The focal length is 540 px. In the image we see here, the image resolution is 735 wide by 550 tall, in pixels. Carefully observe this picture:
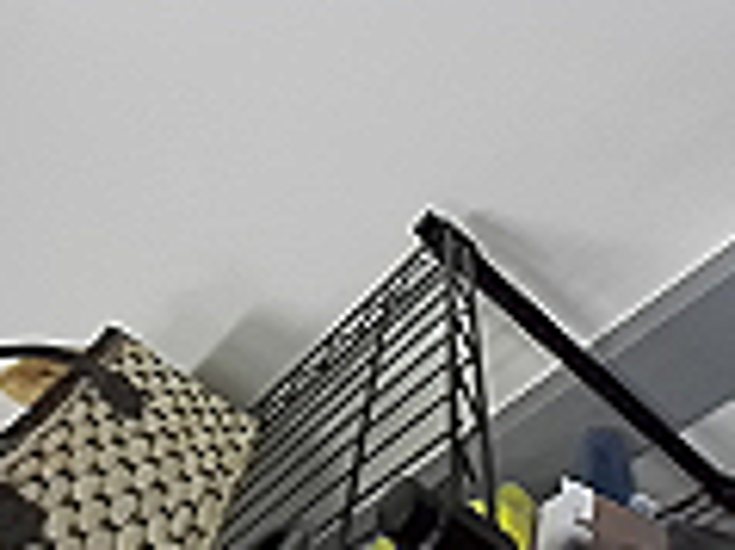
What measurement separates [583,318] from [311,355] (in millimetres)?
296

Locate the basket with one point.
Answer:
[120, 454]

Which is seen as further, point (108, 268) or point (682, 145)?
point (108, 268)

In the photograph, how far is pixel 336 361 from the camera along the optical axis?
0.589 meters

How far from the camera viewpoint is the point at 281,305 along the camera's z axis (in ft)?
1.962

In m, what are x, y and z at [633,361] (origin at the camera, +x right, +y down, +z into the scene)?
(0.270, 0.088, 0.528)

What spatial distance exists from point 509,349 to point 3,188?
0.555 metres

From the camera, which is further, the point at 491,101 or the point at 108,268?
the point at 108,268

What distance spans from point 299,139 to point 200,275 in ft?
0.643

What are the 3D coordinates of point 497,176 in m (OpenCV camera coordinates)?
(0.118, -0.090, 0.483)

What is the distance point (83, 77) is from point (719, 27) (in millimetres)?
537

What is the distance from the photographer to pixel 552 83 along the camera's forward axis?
0.435m

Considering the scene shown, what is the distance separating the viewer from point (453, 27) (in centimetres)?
43.1

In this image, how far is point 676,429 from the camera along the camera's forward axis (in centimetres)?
56.1

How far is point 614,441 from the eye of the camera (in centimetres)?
55.1

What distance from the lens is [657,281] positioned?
1.644 ft

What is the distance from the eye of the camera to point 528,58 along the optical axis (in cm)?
43.0
